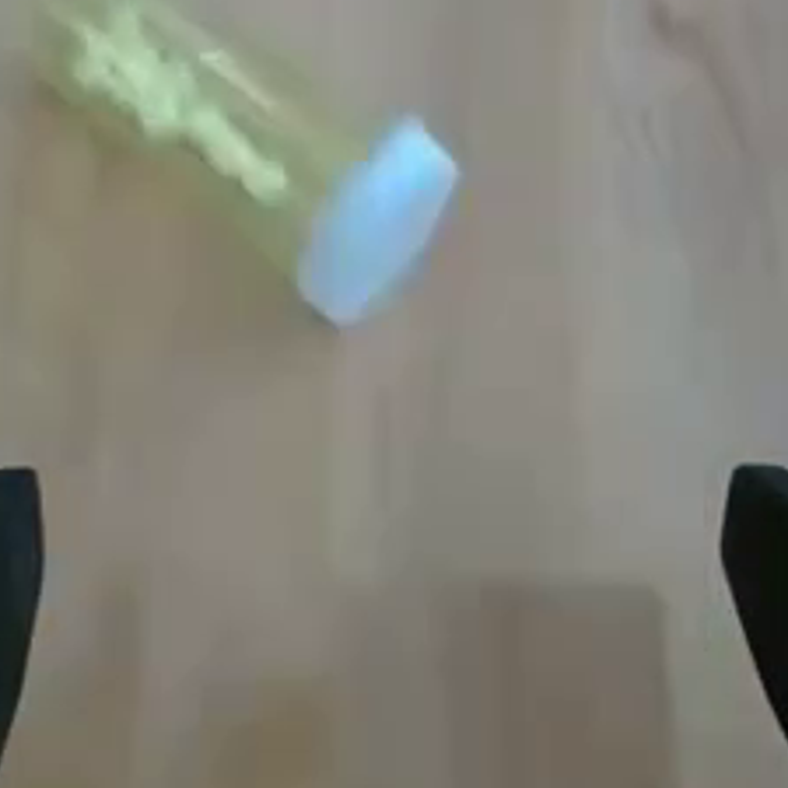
(1) Estimate the actual length of the white cap located at (376, 222).
Solution: Lengthwise, the white cap located at (376, 222) comes in at around 2.8 centimetres.
